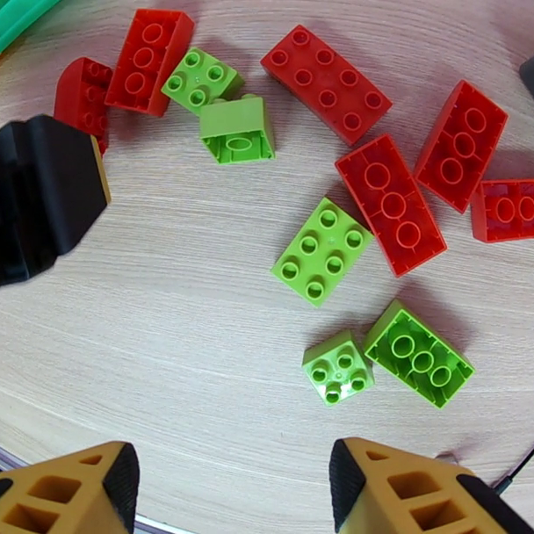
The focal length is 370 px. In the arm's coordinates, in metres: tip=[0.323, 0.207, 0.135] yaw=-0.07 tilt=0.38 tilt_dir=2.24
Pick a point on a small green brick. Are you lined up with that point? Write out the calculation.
Small green brick: pixel (338, 366)
Spot straight below the gripper: (290, 318)
Gap right in the image ≈ 0.029 m
Gap up in the image ≈ -0.019 m
Image right, in the arm's axes = (cos(yaw), sin(yaw)) = (cos(-0.07), sin(-0.07)) = (0.998, -0.070)
Image up, in the arm's axes = (-sin(yaw), cos(yaw)) = (0.070, 0.998)
Move = gap right * image right + gap up * image up = 0.029 * (0.998, -0.070) + (-0.019) * (0.070, 0.998) = (0.028, -0.021) m
Goal = tip + move = (0.323, 0.207) + (0.028, -0.021) = (0.351, 0.186) m
Distance to move = sqrt(0.028^2 + (-0.021)^2) = 0.035 m
Lined up (within 0.02 m)? 0.035 >= 0.02, so no
